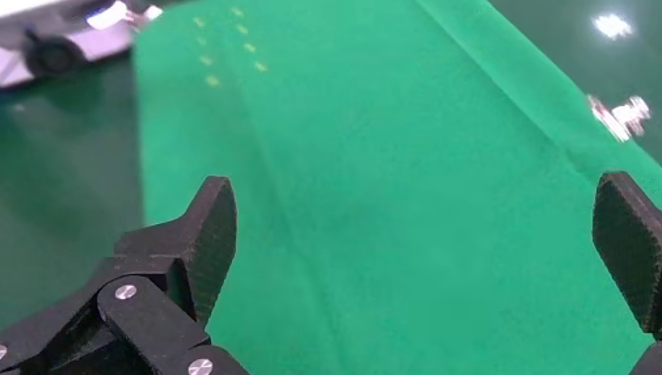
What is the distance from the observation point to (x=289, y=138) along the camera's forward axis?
738mm

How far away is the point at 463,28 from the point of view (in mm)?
808

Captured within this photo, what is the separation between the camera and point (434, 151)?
670mm

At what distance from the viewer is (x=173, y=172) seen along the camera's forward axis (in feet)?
2.44

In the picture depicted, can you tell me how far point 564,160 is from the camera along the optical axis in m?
0.62

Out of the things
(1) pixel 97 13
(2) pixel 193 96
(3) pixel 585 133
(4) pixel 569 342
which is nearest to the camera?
(4) pixel 569 342

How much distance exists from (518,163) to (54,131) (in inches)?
56.93

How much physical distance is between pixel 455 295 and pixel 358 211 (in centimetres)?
14.9

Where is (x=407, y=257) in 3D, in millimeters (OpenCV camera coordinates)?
(79, 71, 585)

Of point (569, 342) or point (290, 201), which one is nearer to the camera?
point (569, 342)

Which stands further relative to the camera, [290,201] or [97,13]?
[97,13]

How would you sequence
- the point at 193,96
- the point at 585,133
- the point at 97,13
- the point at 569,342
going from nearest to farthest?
the point at 569,342 → the point at 585,133 → the point at 193,96 → the point at 97,13

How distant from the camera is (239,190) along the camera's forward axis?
27.42 inches

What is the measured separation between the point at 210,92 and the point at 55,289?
741 mm

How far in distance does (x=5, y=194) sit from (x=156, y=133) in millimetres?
956

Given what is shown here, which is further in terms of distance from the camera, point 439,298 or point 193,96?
point 193,96

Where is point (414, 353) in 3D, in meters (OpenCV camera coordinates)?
(0.077, 0.150, 0.520)

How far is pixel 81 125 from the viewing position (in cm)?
167.1

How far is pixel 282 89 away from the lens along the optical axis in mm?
807

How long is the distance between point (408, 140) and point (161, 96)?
0.38m

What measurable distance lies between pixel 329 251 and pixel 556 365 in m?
0.25

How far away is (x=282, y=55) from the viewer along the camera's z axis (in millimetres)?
856

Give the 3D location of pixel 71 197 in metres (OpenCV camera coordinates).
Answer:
(-0.647, 0.023, 1.493)
